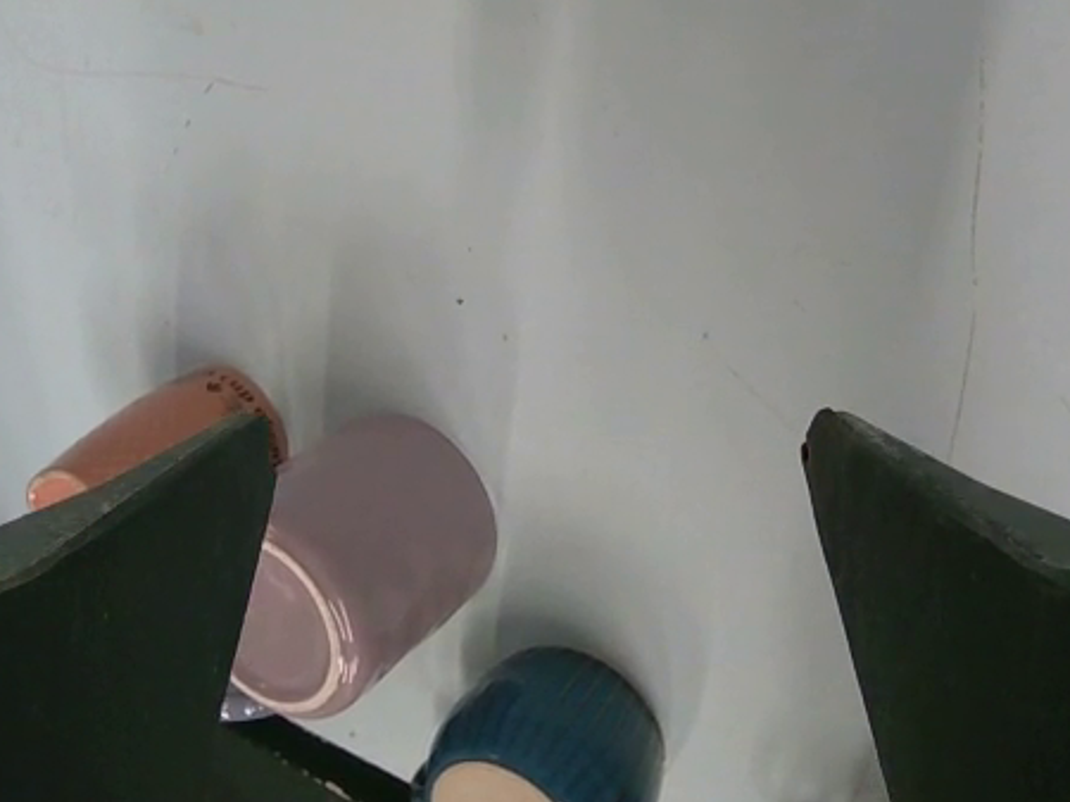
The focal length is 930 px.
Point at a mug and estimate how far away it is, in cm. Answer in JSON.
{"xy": [538, 786], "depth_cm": 31.2}
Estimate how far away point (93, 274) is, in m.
0.44
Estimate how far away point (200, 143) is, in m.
0.39
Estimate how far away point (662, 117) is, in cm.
29.5
